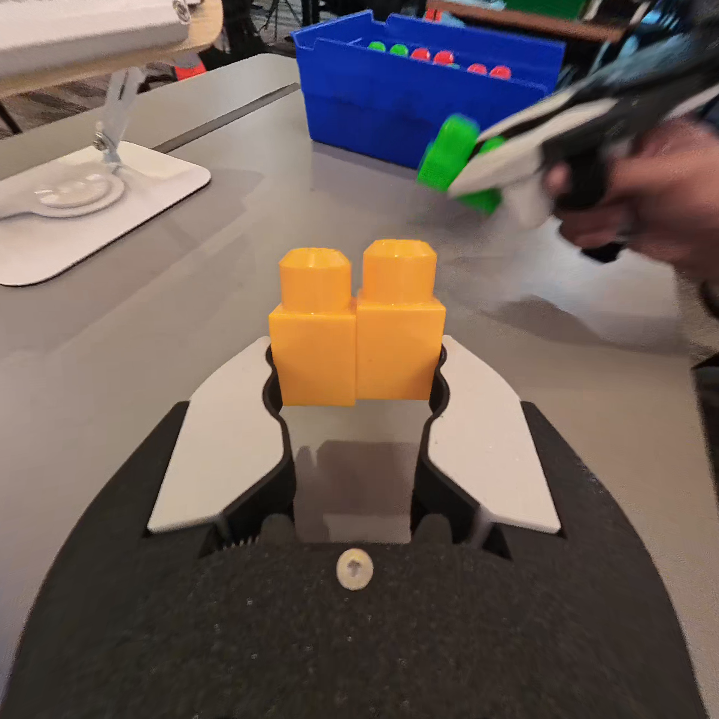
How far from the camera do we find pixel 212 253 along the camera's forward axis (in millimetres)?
278

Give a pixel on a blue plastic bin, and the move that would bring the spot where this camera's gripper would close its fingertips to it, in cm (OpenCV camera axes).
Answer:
[389,101], offset (3.5, -28.3, 19.9)

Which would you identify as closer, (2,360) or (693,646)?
(693,646)

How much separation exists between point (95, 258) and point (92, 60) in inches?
5.47

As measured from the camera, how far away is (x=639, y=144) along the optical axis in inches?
7.55

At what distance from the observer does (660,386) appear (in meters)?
0.22

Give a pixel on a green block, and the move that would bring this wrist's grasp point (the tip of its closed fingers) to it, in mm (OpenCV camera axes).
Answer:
(453,161), offset (66, -127, 65)

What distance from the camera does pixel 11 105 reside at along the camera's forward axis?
2039 millimetres

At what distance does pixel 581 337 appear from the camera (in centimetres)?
24.6

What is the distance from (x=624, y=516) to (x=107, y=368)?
10.54 inches

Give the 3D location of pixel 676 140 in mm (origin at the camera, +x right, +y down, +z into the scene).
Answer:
(193, -133, 184)

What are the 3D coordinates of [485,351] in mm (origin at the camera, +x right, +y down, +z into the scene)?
(97, -6, 232)

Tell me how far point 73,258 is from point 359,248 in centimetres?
24.8

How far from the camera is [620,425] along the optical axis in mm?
203

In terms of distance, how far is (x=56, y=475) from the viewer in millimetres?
167

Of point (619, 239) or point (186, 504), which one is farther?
point (619, 239)

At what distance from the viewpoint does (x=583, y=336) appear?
0.25 metres

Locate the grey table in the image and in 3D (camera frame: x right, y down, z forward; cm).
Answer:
(117, 350), at (-17.2, -0.7, 21.4)

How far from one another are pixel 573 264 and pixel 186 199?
407mm

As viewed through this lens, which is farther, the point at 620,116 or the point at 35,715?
the point at 620,116
